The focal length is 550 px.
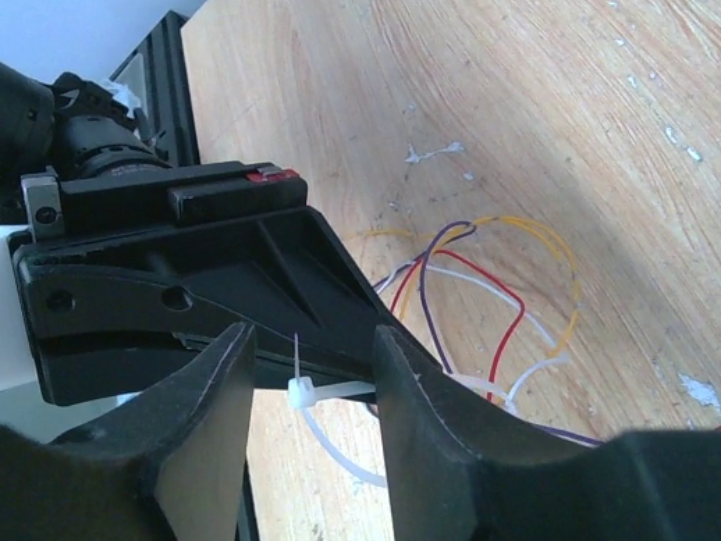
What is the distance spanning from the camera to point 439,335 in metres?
0.302

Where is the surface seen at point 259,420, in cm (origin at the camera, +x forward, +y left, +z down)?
(35.8, 6.7, 9.9)

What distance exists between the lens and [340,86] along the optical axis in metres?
0.421

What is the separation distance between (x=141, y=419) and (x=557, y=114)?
285 millimetres

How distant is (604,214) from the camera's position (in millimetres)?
270

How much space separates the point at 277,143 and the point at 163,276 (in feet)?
0.991

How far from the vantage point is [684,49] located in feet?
0.896

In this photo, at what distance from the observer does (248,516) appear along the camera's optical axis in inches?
13.31

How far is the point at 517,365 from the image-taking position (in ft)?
0.889

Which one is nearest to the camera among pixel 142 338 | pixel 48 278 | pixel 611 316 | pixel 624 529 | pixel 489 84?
pixel 624 529

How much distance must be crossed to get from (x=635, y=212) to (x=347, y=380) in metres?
0.175

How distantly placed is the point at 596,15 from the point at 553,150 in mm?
83

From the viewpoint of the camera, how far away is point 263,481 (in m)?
0.340

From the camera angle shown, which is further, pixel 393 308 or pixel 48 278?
pixel 393 308

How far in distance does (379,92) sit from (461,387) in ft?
1.077

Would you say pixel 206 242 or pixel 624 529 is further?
pixel 206 242

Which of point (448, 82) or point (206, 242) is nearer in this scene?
point (206, 242)

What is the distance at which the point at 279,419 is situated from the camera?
13.71 inches

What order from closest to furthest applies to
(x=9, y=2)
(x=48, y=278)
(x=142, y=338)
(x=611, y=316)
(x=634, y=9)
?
(x=48, y=278), (x=142, y=338), (x=611, y=316), (x=634, y=9), (x=9, y=2)

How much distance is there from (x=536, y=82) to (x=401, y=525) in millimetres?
283

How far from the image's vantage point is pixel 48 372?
16.6 cm

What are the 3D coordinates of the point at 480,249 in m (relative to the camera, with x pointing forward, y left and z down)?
(0.304, -0.066, -0.011)

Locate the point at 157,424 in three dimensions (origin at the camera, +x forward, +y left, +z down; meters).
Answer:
(0.077, 0.029, 0.022)
